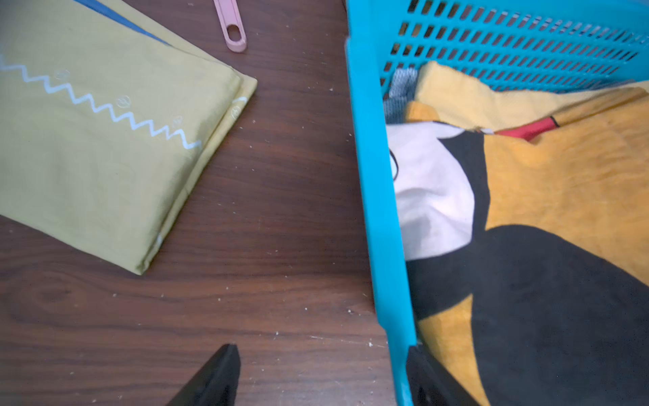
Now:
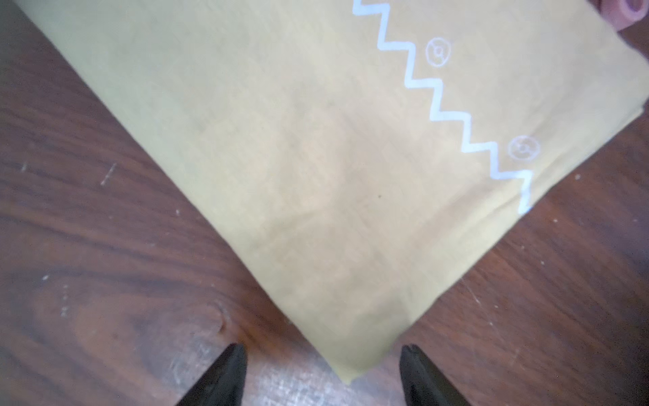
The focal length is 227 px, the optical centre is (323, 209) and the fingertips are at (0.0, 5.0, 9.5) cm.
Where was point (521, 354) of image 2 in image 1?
[263, 221]
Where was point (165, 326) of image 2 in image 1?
[21, 293]
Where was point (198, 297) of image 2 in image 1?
[37, 270]
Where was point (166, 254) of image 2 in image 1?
[11, 254]
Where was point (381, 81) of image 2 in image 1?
[101, 125]
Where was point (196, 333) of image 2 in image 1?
[42, 289]
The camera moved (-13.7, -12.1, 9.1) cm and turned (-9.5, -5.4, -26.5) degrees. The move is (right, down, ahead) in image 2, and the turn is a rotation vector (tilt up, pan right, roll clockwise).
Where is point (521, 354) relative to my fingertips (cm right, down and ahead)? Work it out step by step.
Same point in image 1: (263, 221)
Lens distortion: small
With the camera's turn undone = (263, 221) rotated by (9.5, 5.4, 26.5) degrees = (294, 162)
Disparity in x = 294 - 521 = -227 px
Pixels from centre = 294 - 323 = -29 px
Depth = (focal length · move right - pixels from centre · move ahead) / disparity = (227 · (-13.7) - (-29) · 9.1) / (-227) = (-3109.9 - (-263.9)) / (-227) = -2846 / (-227) = 12.5 cm
Right of the camera ≈ 10.9 cm
Down from the camera ≈ 7.4 cm
From the fingertips = (right, down, depth) - fingertips = (10.9, 7.4, 12.5) - (0.0, 5.0, 9.5) = (10.9, 2.4, 3.0) cm
Would the fingertips close on that exact spot? no
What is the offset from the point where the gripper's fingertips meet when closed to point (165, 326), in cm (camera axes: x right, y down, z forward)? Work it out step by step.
Same point in image 1: (21, 293)
Lens distortion: small
With the camera's turn undone = (21, 293) rotated by (9.5, 5.4, 26.5) degrees = (76, 126)
Disparity in y = 126 - 326 = -200 px
Pixels from centre = 126 - 209 = -83 px
Depth = (focal length · move down - pixels from centre · move ahead) / disparity = (227 · (-12.1) - (-83) · 9.1) / (-200) = (-2746.7 - (-755.3)) / (-200) = -1991.4 / (-200) = 10.0 cm
Right of the camera ≈ -7.0 cm
Down from the camera ≈ 4.8 cm
From the fingertips = (right, down, depth) - fingertips = (-7.0, 4.8, 10.0) - (0.0, 5.0, 9.5) = (-7.0, -0.2, 0.5) cm
Would the fingertips close on that exact spot? no
